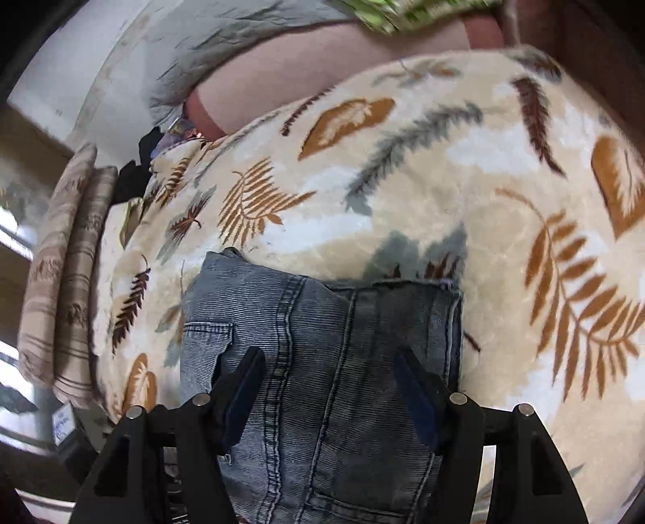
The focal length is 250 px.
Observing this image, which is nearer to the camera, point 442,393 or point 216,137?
point 442,393

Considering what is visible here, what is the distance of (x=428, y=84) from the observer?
0.799ft

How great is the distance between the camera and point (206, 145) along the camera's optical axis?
1.733ft

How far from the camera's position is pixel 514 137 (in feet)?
0.52

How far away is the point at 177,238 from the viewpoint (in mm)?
366

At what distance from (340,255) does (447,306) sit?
3.90 inches

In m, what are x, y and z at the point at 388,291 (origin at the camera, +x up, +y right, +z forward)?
(-0.005, 0.038, 0.152)

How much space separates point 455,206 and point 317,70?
43.4 centimetres

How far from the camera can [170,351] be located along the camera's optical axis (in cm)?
26.5

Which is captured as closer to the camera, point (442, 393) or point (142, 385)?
point (442, 393)

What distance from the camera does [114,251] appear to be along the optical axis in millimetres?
473

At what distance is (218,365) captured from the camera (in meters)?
0.17

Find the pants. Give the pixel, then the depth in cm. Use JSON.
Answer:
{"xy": [322, 346], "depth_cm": 15.1}

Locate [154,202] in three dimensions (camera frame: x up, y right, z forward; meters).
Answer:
(0.189, -0.403, 0.455)

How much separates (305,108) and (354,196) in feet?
0.88

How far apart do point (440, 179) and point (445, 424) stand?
185 millimetres

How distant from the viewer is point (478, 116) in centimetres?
18.3
